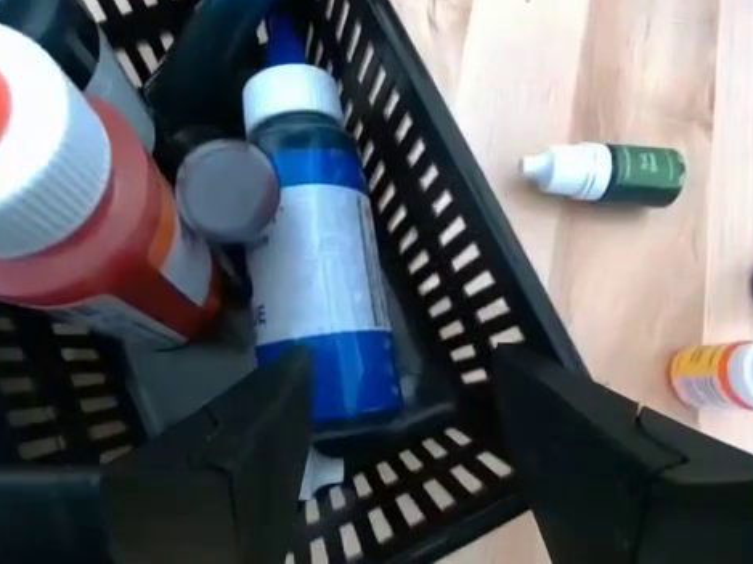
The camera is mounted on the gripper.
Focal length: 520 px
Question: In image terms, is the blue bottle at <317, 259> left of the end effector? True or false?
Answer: True

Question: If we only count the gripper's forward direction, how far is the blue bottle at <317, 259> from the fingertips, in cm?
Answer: 1.8 centimeters more.

